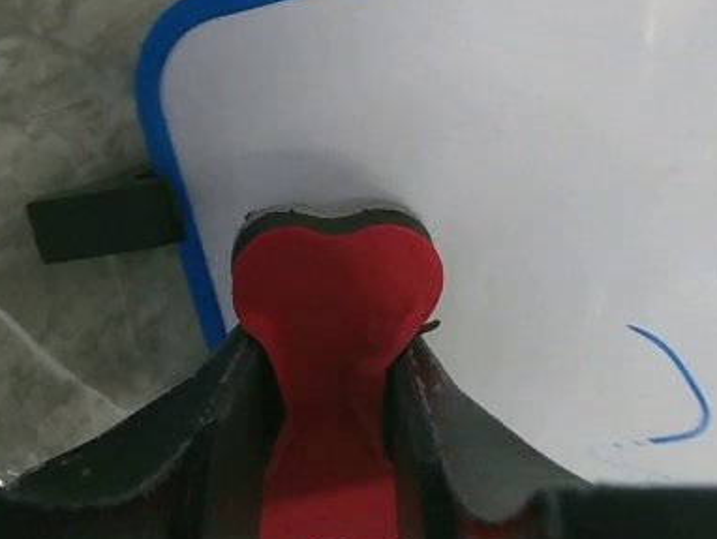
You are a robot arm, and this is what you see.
**Question:** Find the depth of the spot at pixel 42,378. Answer in a sentence.
**Answer:** The distance between the lens and the spot at pixel 42,378 is 16.6 cm.

**Question:** Would you say the spot at pixel 51,241 or the spot at pixel 436,528 is farther from the camera? Answer in a sentence.
**Answer:** When the spot at pixel 51,241 and the spot at pixel 436,528 are compared by camera distance, the farther is the spot at pixel 51,241.

**Question:** As seen in the photo, which lies farther from the camera: the spot at pixel 137,181 or the spot at pixel 408,374? Answer in a sentence.
**Answer:** Comparing the spot at pixel 408,374 and the spot at pixel 137,181, the more distant object is the spot at pixel 137,181.

**Question:** How far do you reckon the spot at pixel 51,241 is from the spot at pixel 137,181? Answer in a sentence.
**Answer:** The actual distance between the spot at pixel 51,241 and the spot at pixel 137,181 is close to 2.2 cm.

